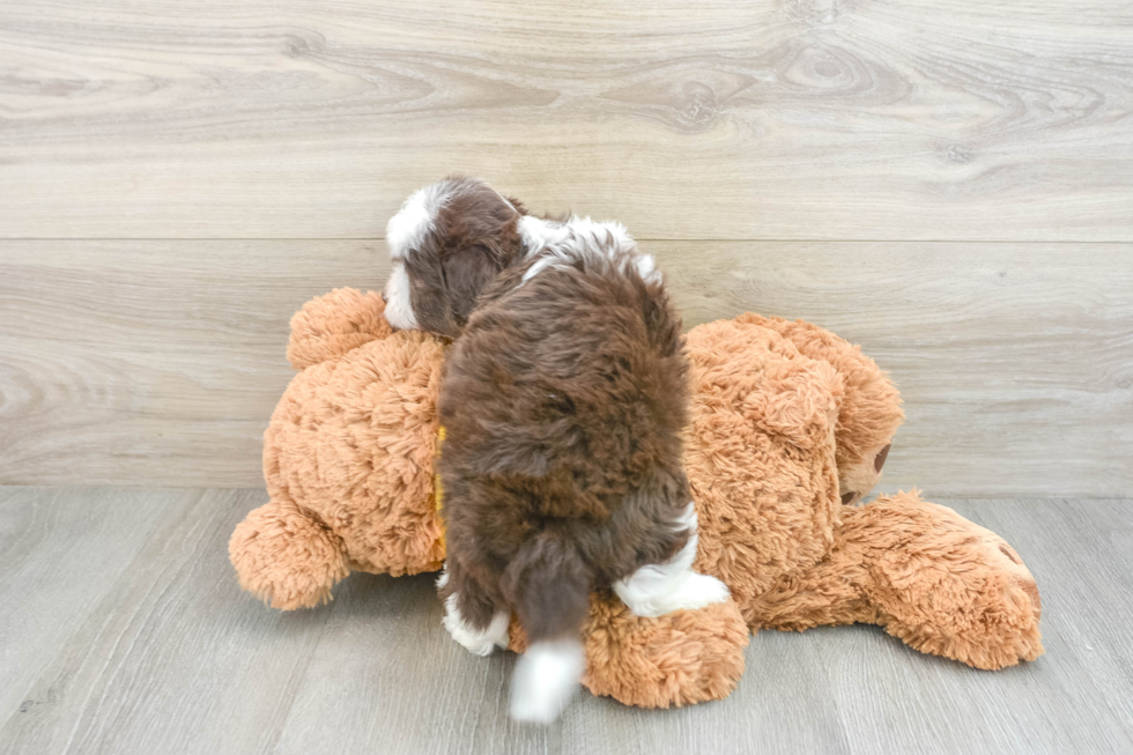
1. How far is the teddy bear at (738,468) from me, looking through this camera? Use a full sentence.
From the viewpoint of this photo, the teddy bear at (738,468) is 58.0 cm away.
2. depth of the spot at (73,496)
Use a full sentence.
The distance from the camera to the spot at (73,496) is 79.3 cm.
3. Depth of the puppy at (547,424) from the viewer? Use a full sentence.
The puppy at (547,424) appears at a camera distance of 49.0 cm.
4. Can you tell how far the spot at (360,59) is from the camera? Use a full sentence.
From the lens, the spot at (360,59) is about 66.1 cm away.
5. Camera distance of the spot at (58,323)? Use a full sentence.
The camera depth at the spot at (58,323) is 74.7 cm.
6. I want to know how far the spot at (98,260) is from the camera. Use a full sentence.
Looking through the camera, the spot at (98,260) is about 72.7 cm away.
